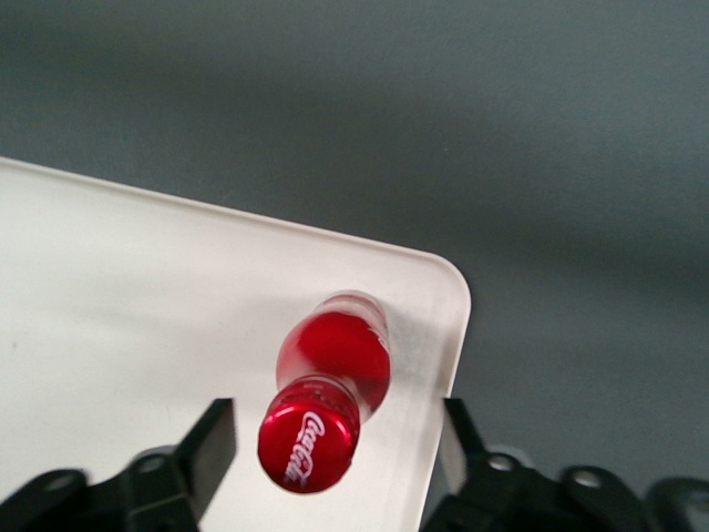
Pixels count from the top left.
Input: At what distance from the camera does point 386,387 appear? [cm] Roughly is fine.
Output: about 19 centimetres
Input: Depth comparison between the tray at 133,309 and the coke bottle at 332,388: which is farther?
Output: the tray
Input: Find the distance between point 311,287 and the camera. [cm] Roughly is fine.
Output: about 30 centimetres
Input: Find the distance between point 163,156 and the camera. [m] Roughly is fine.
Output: about 0.30 metres
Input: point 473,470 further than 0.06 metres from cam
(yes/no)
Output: yes
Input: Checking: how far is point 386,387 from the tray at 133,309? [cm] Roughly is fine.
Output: about 20 centimetres
